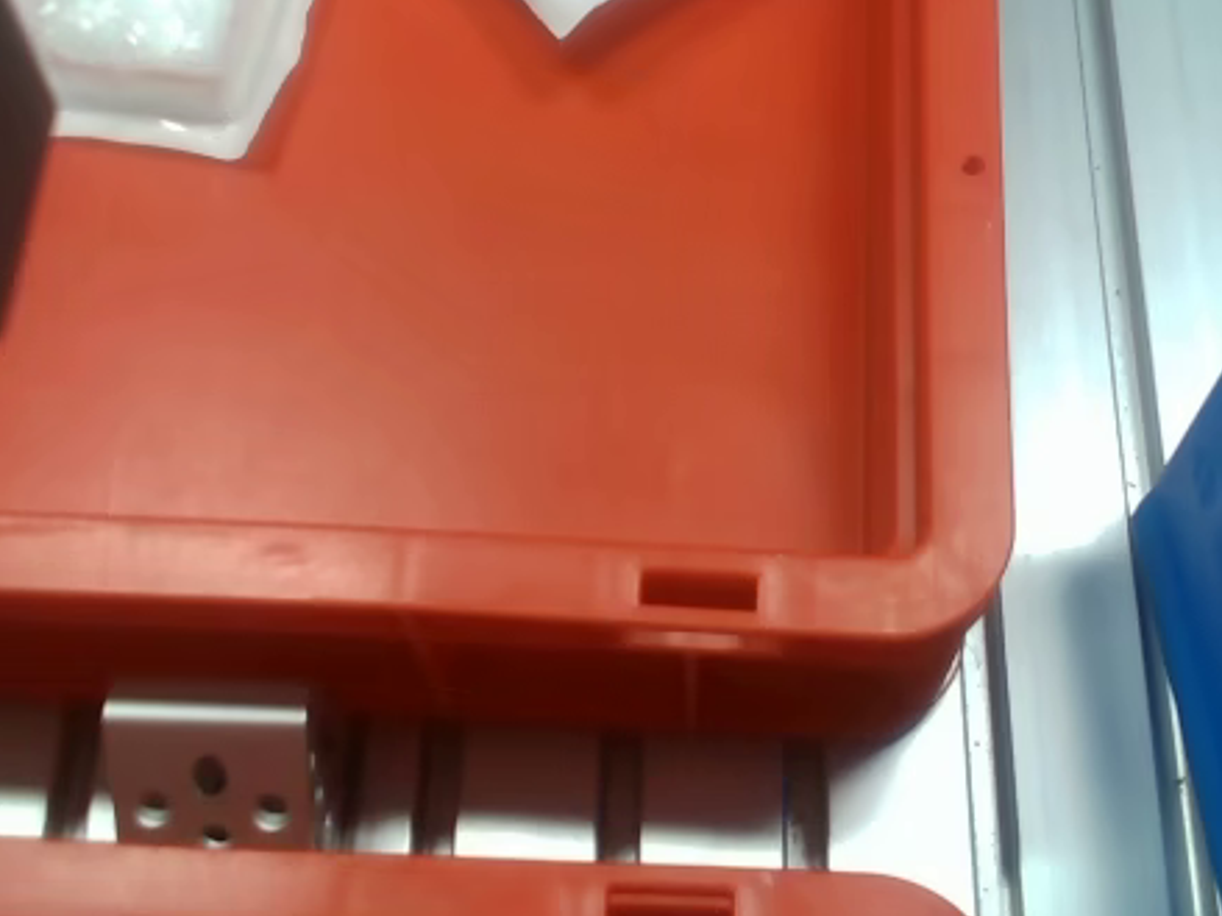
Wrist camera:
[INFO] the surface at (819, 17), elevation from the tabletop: 0.0cm
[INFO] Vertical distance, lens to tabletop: 37.0cm
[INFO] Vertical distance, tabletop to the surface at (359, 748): 0.0cm
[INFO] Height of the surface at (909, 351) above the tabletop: 6.5cm
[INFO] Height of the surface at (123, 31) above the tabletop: 2.8cm
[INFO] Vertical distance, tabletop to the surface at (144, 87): 1.7cm
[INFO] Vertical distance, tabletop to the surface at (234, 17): 2.4cm
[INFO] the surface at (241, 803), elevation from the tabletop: 2.5cm
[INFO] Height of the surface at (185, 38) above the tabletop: 2.7cm
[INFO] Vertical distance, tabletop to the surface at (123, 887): 7.9cm
